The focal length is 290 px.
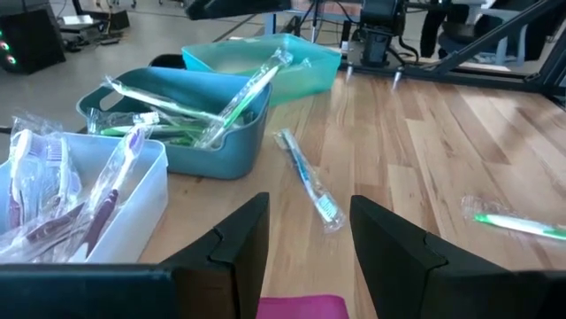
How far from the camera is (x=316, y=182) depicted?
0.342m

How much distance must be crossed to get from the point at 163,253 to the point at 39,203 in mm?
107

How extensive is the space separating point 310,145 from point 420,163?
0.152 metres

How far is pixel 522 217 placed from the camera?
0.317 meters

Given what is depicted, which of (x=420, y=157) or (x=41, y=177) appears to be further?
(x=420, y=157)

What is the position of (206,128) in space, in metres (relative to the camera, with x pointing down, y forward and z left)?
(-0.042, 0.363, 0.099)

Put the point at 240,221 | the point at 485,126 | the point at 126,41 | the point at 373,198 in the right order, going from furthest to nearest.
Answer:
the point at 126,41 > the point at 485,126 > the point at 373,198 > the point at 240,221

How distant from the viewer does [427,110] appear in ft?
1.724

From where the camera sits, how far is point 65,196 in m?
0.255

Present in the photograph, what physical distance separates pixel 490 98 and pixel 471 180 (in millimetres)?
321

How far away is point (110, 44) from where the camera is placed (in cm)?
359.7

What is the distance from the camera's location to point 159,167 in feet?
0.882

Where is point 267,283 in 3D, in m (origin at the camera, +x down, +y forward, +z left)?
(0.102, 0.240, 0.015)

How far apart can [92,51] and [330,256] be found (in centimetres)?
411.0

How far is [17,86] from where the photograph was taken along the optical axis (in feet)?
8.311

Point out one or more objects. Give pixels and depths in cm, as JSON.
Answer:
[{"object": "grey bin", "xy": [177, 120], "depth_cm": 35.3}]

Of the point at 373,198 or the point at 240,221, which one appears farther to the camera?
the point at 373,198

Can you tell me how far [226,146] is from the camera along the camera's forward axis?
11.80 inches
